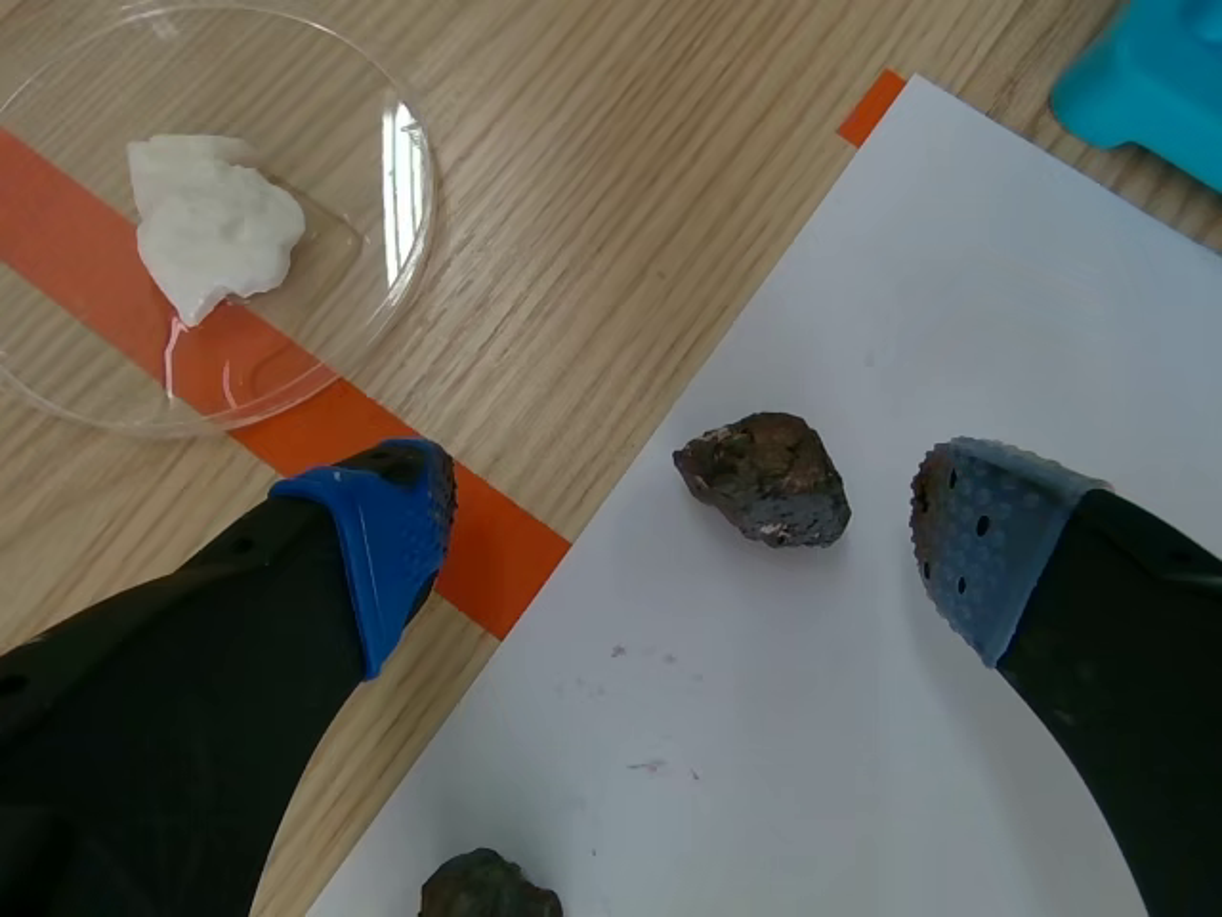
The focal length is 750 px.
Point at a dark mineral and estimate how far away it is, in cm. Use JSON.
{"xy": [766, 469], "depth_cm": 11.1}
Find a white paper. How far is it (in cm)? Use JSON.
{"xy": [718, 725], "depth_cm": 12.3}
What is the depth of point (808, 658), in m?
0.125
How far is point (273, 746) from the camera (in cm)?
8.4
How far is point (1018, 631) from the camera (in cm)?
9.8
